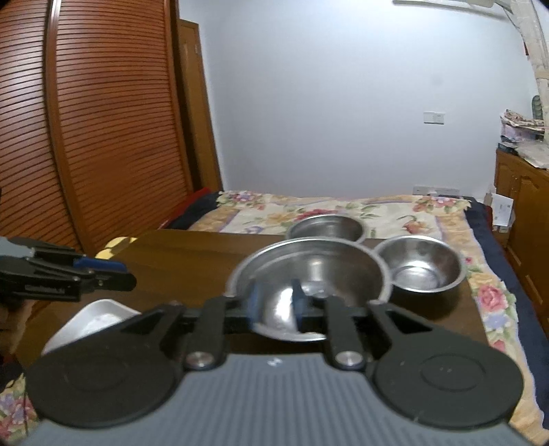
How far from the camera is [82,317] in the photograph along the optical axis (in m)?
0.262

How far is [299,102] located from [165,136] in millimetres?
1184

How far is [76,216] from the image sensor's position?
0.748 metres

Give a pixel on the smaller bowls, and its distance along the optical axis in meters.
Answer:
(326, 226), 0.421 meters

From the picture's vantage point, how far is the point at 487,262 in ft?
2.146

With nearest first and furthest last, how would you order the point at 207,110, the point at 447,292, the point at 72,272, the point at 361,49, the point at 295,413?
the point at 295,413
the point at 72,272
the point at 447,292
the point at 361,49
the point at 207,110

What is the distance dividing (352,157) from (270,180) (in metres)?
0.771

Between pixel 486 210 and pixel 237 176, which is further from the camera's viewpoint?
pixel 237 176

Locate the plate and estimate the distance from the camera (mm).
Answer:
(96, 315), 281 mm

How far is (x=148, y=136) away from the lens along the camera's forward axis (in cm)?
105.5

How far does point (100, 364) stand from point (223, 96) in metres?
2.435

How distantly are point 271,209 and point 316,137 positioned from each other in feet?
3.116

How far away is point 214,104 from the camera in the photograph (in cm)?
216.3

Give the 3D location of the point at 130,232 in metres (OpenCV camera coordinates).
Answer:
(-0.654, 0.023, 1.012)

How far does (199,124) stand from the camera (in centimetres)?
207.3

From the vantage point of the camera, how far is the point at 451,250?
29.4 centimetres

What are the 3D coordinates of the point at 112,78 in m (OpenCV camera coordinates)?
(-0.708, -0.645, 0.787)

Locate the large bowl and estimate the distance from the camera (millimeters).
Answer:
[312,271], 297 millimeters

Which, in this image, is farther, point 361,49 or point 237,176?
point 237,176

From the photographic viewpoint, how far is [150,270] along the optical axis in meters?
0.427
